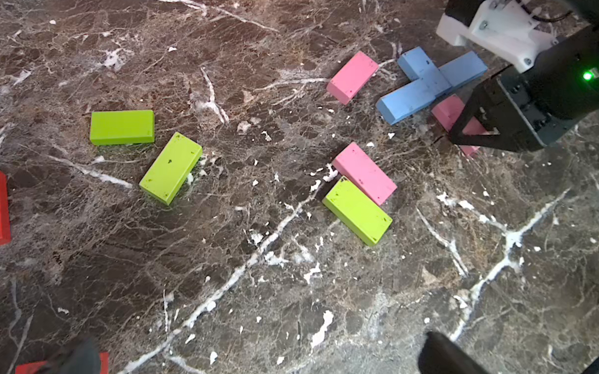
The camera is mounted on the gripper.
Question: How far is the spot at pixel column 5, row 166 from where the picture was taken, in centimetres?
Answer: It's roughly 27.5 centimetres from the lens.

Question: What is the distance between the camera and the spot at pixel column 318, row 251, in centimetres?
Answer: It's about 32.0 centimetres away.

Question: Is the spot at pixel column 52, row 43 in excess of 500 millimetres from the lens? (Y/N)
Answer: N.

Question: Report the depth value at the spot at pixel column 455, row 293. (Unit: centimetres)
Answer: 33.9 centimetres or so.

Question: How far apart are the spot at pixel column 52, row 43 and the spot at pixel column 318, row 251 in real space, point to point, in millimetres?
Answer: Close to 351 millimetres.

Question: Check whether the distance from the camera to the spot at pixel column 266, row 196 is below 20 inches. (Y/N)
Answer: Y.

